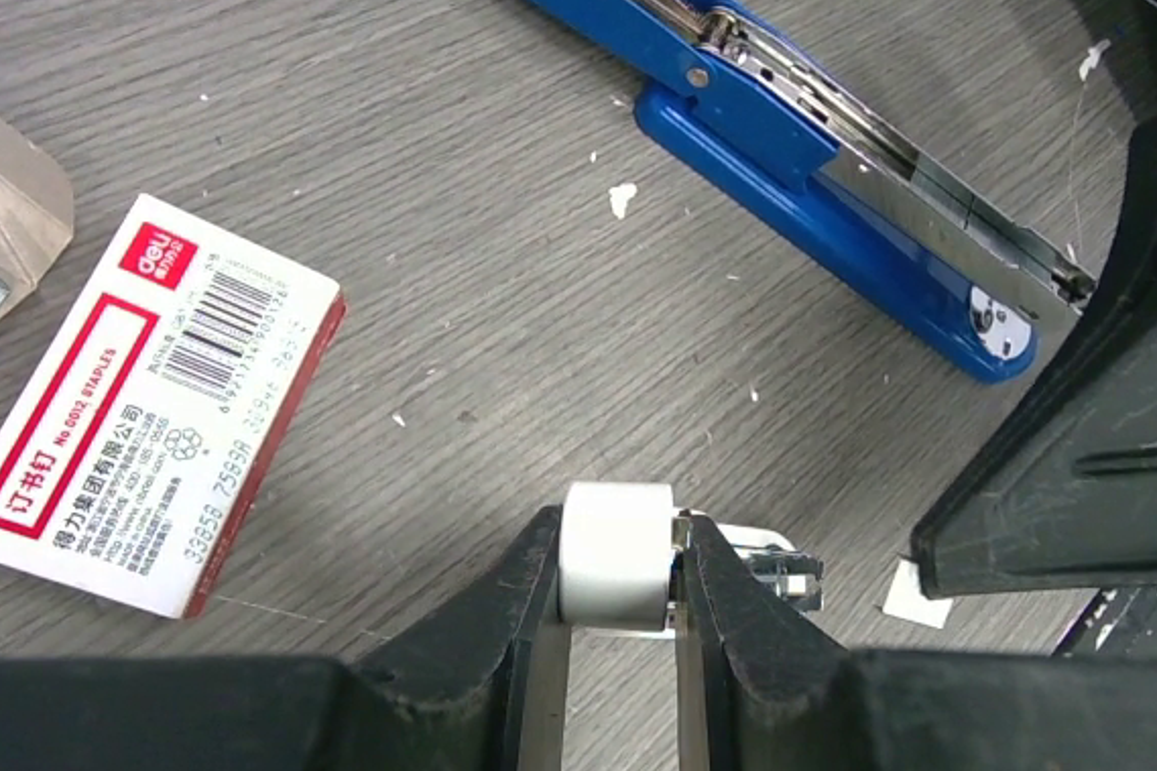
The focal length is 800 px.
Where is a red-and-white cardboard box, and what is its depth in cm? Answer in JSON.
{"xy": [120, 475], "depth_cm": 13.5}
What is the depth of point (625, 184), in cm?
20.9
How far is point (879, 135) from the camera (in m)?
0.21
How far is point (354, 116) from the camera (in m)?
0.18
